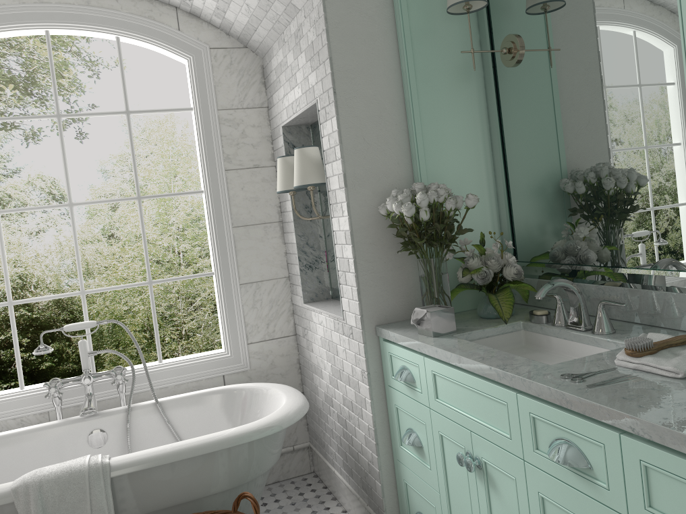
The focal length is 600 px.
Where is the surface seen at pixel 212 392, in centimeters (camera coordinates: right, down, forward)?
(-75, 78, 349)

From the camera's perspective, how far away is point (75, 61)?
806cm

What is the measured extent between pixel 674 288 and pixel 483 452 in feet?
2.88

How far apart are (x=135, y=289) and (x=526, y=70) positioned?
23.0 feet

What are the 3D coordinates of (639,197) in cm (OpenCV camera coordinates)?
(109, -22, 218)

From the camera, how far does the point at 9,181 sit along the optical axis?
308 inches

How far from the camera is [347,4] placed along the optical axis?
2.74 metres

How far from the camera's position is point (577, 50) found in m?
2.36

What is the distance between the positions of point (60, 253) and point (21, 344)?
4.19ft

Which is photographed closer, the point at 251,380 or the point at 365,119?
the point at 365,119

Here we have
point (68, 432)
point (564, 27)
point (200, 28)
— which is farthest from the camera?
point (200, 28)

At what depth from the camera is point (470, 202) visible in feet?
8.27

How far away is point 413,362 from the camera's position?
2.51 meters

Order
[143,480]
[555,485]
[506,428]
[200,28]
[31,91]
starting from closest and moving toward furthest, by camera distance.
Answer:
[555,485]
[506,428]
[143,480]
[200,28]
[31,91]

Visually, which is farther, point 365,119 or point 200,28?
point 200,28

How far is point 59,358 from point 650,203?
791 cm

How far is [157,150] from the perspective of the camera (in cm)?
847

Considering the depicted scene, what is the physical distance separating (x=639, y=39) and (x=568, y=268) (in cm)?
96

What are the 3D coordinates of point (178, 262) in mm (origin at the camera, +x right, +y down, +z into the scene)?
(-2371, 81, 8617)

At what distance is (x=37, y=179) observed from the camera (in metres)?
7.95

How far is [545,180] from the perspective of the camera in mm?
2647

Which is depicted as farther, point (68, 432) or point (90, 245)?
point (90, 245)

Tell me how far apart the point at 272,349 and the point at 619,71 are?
260 centimetres
